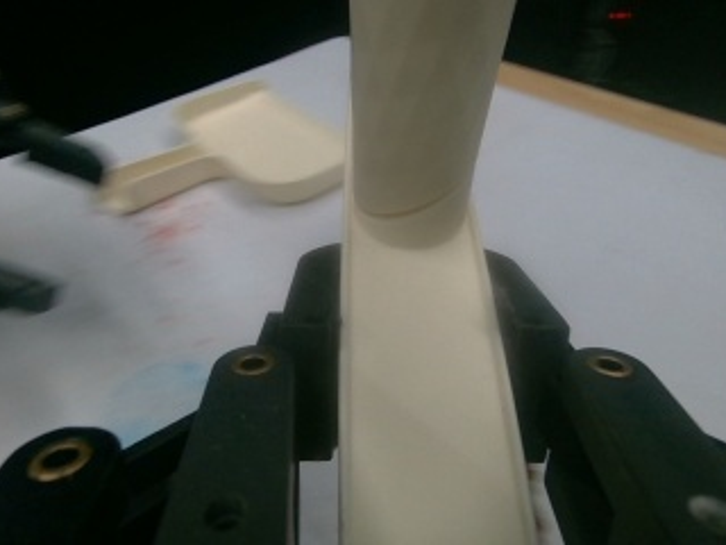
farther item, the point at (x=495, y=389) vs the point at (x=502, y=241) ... point at (x=502, y=241)
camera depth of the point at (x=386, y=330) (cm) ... 8.6
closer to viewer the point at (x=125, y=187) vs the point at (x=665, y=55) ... point at (x=125, y=187)
